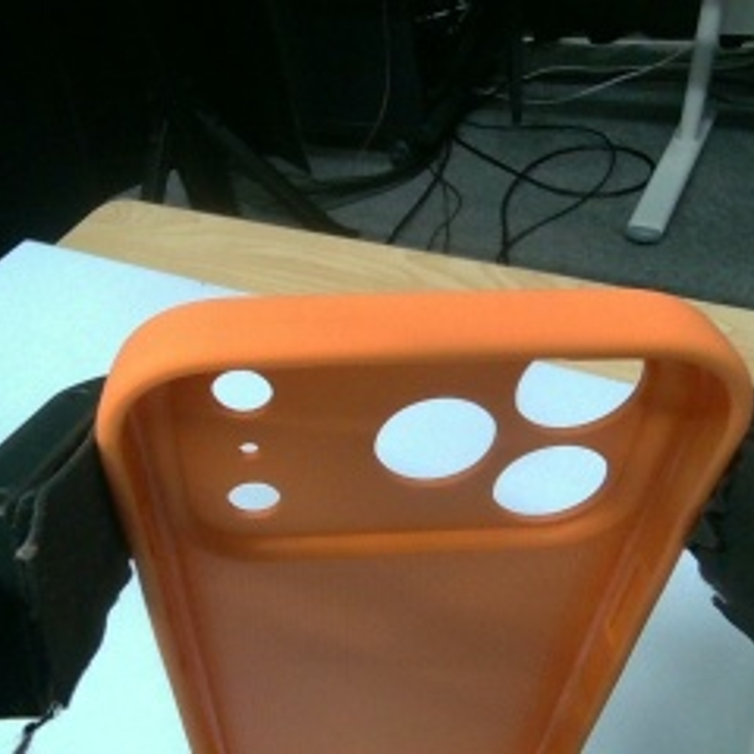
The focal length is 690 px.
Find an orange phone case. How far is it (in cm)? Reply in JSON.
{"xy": [391, 617], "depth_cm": 10.3}
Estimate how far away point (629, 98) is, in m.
1.734
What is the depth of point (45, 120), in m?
1.273
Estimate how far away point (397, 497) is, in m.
0.090
